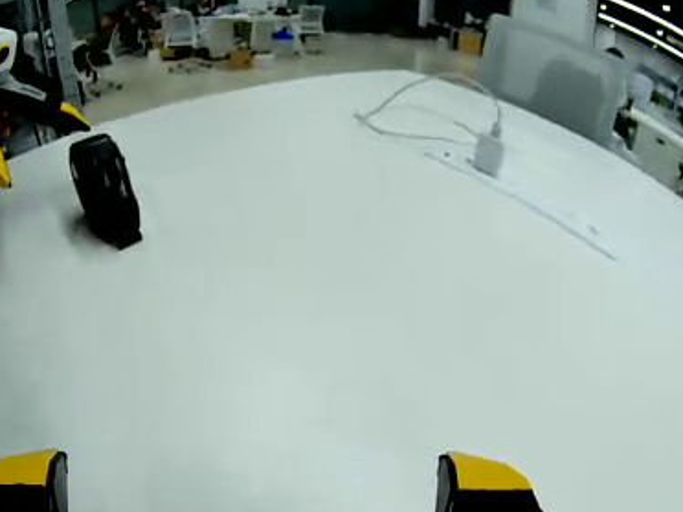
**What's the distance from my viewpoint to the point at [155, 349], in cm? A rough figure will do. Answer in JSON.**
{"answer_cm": 21}

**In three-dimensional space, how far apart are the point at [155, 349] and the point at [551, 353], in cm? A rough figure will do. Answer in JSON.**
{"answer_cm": 27}

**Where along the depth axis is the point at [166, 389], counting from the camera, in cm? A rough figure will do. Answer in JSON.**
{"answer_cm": 19}

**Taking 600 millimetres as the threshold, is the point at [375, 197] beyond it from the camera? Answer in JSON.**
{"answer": false}

